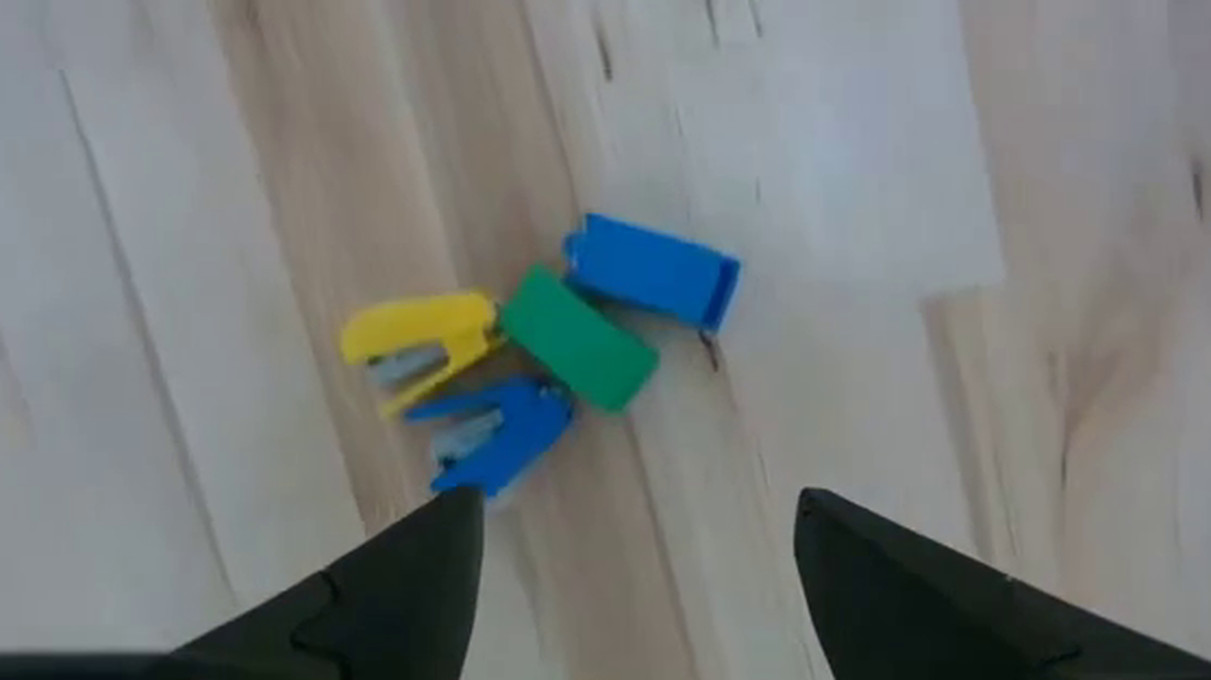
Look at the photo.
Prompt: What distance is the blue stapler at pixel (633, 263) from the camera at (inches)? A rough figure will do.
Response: 6 inches

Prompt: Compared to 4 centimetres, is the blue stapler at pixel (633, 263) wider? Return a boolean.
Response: false

